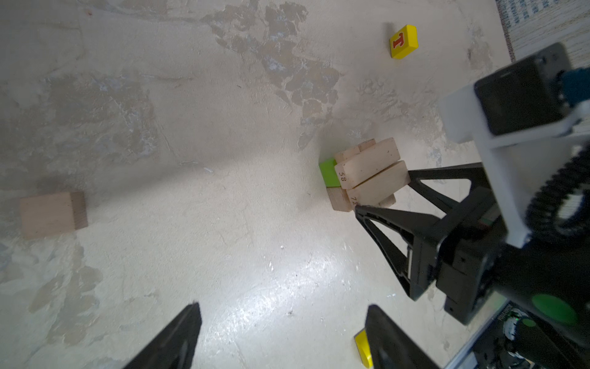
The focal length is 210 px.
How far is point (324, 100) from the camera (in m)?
0.267
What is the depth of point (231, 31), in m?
0.231
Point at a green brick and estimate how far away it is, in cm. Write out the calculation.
Location: (328, 172)
Edges: (327, 160), (332, 187)
Span in pixels = sqrt((332 - 327)^2 + (187 - 160)^2) = 27 px
Actual span: about 3.2 cm
Distance from the camera = focal length * actual span / span in pixels = 210 * 3.2 / 27 = 24.9 cm
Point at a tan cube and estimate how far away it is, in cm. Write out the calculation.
Location: (53, 214)
Edges: (50, 194), (56, 235)
Span in pixels = sqrt((56 - 50)^2 + (235 - 194)^2) = 41 px
Actual span: about 3.0 cm
Distance from the camera = focal length * actual span / span in pixels = 210 * 3.0 / 41 = 15.4 cm
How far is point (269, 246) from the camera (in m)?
0.230
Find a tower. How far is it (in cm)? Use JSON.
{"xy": [364, 172], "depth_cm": 21.0}
